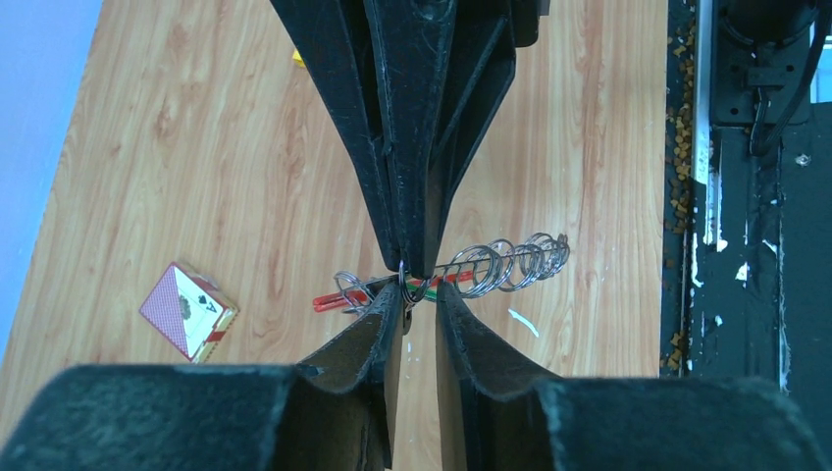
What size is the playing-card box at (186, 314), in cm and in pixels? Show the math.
Real span ≈ 7.0 cm
Opposite edges: (168, 339), (210, 281)
Span in pixels = √((210 − 168)² + (339 − 281)²) = 72 px
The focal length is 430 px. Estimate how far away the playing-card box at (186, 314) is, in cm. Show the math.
Distance = focal length × real span / span in pixels = 430 × 7.0 / 72 = 41.8 cm
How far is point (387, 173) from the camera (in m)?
0.12
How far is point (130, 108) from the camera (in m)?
0.53
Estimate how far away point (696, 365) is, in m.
0.34
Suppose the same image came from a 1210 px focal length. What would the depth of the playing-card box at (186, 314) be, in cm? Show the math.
Distance = focal length × real span / span in pixels = 1210 × 7.0 / 72 = 117.6 cm
